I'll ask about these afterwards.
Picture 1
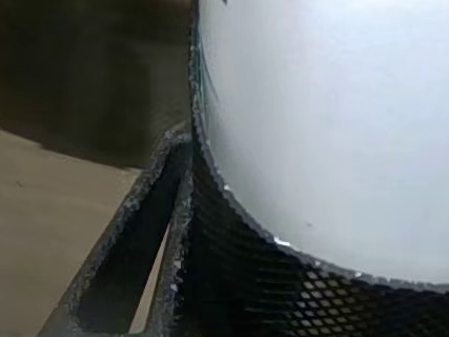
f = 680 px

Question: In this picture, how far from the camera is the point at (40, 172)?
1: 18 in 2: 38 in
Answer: 1: 18 in

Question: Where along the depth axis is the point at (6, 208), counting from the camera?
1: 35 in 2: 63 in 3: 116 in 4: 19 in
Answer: 4: 19 in

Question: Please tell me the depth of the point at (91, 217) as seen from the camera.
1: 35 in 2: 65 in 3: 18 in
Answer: 3: 18 in

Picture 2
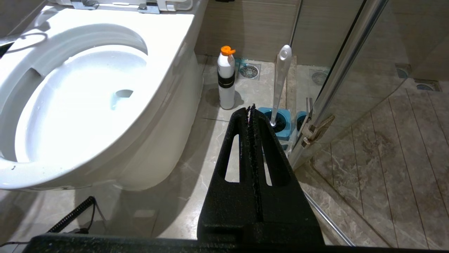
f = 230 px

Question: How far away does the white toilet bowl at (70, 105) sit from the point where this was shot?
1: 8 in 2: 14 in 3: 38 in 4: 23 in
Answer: 4: 23 in

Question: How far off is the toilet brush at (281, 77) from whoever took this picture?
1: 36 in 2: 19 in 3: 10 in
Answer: 2: 19 in

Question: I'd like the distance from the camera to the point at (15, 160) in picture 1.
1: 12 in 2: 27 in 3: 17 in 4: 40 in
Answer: 3: 17 in

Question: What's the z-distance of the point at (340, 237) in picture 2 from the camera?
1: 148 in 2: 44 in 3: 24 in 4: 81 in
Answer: 3: 24 in

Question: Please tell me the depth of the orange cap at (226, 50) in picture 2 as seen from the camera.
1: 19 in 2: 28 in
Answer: 2: 28 in

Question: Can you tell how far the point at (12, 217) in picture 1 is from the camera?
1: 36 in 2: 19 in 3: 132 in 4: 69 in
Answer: 2: 19 in

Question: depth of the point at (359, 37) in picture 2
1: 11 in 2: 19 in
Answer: 1: 11 in

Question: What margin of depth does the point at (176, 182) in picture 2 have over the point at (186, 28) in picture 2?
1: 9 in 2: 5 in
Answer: 1: 9 in

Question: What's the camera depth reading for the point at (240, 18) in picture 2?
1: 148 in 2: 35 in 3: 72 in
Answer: 2: 35 in

